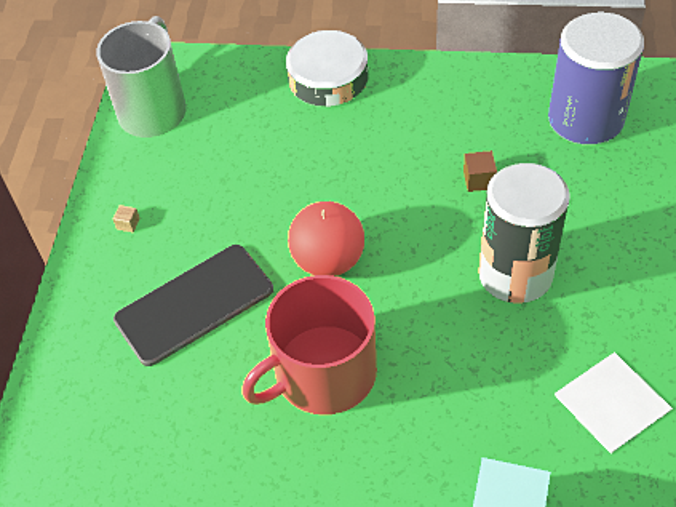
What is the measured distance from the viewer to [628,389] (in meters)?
0.891

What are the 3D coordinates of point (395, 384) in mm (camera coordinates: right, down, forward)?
(49, 113, 906)

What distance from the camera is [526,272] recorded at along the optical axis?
904 millimetres

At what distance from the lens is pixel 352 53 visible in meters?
1.095

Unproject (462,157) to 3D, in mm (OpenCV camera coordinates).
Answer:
(123, -95, 1051)

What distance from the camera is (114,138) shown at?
109.3 cm

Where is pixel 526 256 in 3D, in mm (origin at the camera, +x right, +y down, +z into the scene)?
(157, 3, 885)

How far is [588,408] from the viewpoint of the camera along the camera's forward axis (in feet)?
2.894

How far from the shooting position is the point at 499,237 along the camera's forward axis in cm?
87.9

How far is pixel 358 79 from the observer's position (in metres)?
1.086

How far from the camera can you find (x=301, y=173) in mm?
1050

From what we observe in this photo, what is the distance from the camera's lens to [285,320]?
90.1 centimetres
